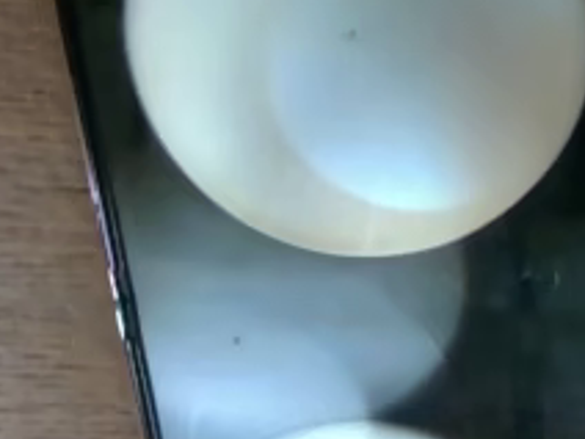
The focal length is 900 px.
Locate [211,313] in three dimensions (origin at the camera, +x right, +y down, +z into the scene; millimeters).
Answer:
(-11, 13, 129)

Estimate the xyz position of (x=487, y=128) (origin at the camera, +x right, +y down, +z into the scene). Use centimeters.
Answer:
(2.5, -1.2, 11.1)

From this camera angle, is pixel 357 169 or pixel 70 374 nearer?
pixel 357 169

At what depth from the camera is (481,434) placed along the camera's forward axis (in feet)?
0.436

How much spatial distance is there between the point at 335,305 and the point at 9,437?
0.063 m

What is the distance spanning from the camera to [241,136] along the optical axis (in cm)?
11.6

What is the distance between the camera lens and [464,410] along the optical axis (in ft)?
0.431

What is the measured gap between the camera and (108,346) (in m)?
0.143

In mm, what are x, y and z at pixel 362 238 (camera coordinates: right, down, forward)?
(10, 3, 120)

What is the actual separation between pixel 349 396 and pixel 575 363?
0.033 meters

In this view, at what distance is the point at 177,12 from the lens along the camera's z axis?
11.0cm

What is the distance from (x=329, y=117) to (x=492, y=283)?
32 mm

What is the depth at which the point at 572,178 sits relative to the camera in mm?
112

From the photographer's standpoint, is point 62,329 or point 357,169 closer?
point 357,169

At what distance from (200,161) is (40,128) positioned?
25 mm

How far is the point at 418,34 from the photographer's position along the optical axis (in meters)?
0.107

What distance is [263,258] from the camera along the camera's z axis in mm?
124

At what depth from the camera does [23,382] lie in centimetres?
14.8

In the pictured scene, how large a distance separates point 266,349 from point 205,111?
1.43 inches
